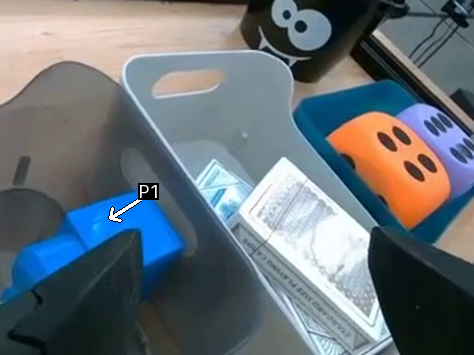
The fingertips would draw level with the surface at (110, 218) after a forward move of 0.067 m.
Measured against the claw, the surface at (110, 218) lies left.
